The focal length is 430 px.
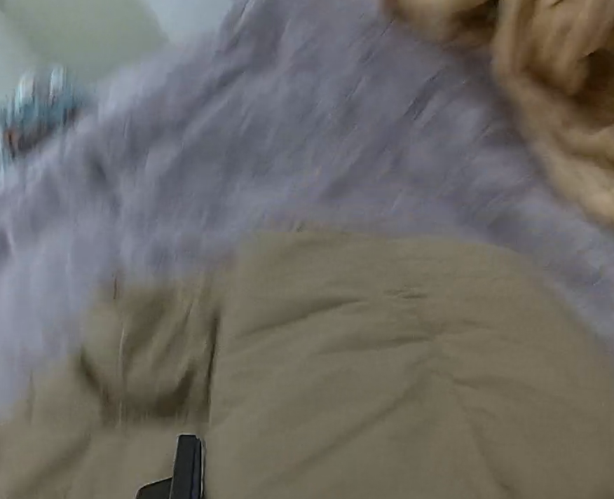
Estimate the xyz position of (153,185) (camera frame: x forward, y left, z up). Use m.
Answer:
(0.566, 0.205, 0.093)

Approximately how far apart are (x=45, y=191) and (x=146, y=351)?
496mm

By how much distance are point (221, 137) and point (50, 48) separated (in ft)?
8.231

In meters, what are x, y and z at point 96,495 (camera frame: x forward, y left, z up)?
(0.235, 0.141, -0.167)

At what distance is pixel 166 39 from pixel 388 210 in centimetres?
201.5

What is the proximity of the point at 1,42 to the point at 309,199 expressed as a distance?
258.8cm

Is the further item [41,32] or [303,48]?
[41,32]

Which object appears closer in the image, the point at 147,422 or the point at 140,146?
the point at 147,422

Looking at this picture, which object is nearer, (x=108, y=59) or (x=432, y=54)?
(x=432, y=54)

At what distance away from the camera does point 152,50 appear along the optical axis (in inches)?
87.33

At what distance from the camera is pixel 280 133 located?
0.518 meters

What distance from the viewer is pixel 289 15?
540mm

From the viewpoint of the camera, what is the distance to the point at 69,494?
239mm

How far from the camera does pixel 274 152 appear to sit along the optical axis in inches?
20.21

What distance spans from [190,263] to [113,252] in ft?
0.470

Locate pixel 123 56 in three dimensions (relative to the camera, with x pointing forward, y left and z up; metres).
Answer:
(2.283, 1.018, 1.232)

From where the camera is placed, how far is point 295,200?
1.531 feet

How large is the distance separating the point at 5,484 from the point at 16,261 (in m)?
0.461

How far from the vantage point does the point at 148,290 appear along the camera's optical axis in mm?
359

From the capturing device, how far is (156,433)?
0.269m

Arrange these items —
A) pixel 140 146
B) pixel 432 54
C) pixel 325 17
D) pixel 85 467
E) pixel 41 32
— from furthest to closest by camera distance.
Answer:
pixel 41 32 > pixel 140 146 > pixel 325 17 > pixel 432 54 > pixel 85 467

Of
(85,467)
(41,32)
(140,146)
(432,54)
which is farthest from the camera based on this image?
(41,32)

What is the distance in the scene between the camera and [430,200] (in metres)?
0.405
